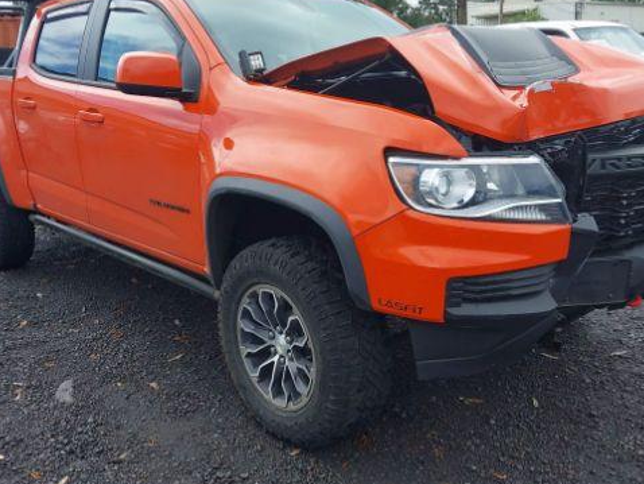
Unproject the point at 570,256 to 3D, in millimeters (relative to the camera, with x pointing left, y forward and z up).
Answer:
(-825, 2349, -48)

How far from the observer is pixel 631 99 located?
2.56 meters

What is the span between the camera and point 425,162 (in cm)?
223

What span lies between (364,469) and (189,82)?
1.73 m

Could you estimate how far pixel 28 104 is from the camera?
406 centimetres

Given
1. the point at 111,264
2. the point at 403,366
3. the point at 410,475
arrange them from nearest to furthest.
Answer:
the point at 410,475 → the point at 403,366 → the point at 111,264

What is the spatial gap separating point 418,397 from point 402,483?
621 mm

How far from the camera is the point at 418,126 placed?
227cm

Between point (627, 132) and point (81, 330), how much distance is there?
302cm

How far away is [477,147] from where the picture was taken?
2.39 metres

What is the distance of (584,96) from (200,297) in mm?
2808

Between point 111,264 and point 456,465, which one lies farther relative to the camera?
point 111,264

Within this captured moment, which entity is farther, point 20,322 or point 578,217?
point 20,322

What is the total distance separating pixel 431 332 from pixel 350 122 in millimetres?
745

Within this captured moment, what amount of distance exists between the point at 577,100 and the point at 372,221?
0.83 meters

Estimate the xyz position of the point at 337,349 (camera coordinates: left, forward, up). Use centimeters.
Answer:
(-5, 244, -37)

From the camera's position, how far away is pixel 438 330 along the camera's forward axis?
2.28 meters

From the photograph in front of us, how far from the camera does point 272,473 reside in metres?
2.67

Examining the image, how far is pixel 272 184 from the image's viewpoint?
2.52 m

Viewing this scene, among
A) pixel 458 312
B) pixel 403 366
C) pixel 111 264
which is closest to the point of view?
pixel 458 312

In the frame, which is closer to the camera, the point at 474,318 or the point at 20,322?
the point at 474,318

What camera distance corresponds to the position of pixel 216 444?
286 cm

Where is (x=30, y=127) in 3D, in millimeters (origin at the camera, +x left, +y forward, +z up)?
(1749, 4116, 687)
